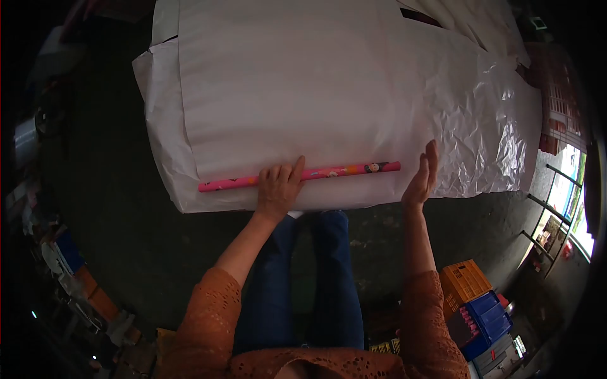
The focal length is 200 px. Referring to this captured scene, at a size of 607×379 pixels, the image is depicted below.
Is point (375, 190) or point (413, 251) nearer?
point (413, 251)

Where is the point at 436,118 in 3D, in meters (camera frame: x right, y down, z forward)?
(0.316, -0.171, 0.358)

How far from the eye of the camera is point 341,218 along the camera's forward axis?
0.861 m

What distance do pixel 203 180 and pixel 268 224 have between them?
19.4 cm

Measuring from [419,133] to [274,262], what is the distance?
561 mm

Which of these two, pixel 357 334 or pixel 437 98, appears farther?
pixel 357 334

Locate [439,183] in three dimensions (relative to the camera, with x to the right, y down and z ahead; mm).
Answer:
(357, -18, 417)

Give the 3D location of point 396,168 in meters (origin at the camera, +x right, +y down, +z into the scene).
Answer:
(0.204, -0.049, 0.388)

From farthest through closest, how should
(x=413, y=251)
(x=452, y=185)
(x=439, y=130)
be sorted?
1. (x=452, y=185)
2. (x=439, y=130)
3. (x=413, y=251)

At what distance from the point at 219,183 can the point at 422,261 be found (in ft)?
1.500

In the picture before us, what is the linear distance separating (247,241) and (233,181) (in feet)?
0.451

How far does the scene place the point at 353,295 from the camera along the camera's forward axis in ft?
1.730

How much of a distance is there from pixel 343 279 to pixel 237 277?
1.253ft

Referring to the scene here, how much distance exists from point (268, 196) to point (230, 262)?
15.0cm

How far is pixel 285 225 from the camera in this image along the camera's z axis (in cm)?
79.7

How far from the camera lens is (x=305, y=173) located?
0.399 metres

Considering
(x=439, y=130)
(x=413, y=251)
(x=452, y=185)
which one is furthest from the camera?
(x=452, y=185)

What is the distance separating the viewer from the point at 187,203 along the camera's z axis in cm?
44.7

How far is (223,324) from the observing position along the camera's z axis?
226mm

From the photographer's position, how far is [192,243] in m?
1.369

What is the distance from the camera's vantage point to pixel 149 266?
119.8 cm

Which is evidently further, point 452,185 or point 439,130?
point 452,185

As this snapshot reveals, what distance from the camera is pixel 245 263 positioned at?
0.340 metres
